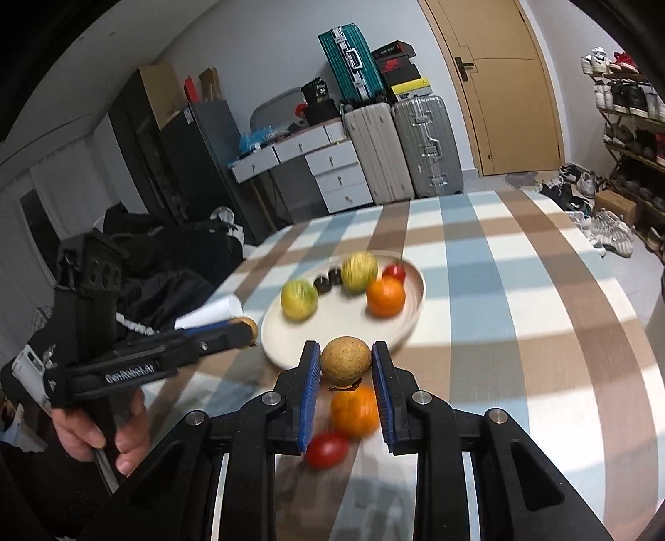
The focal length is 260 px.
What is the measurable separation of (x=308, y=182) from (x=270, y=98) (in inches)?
36.08

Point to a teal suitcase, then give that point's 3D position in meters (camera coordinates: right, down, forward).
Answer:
(351, 69), at (0.050, -1.416, 1.201)

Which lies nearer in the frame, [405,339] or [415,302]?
[405,339]

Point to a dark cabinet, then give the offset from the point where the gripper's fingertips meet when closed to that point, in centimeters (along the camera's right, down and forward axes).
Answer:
[183, 167], offset (-145.3, -112.7, 164.9)

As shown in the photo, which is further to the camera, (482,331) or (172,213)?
(172,213)

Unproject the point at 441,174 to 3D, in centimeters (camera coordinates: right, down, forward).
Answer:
(64.3, -75.2, 148.4)

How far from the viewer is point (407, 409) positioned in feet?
0.249

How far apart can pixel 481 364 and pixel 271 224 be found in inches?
90.74

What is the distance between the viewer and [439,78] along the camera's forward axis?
142.7 cm

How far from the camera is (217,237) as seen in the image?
0.813 metres

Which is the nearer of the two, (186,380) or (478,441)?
(478,441)

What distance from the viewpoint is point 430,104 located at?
1.211 metres

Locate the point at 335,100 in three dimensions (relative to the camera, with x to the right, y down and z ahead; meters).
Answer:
(-0.064, -1.335, 1.467)

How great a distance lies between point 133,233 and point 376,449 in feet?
2.987

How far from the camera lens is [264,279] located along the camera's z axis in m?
0.473

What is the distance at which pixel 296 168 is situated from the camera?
6.794 ft

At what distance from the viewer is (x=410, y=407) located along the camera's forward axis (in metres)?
0.076

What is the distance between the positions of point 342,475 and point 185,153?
8.060 feet

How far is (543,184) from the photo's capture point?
113.1cm
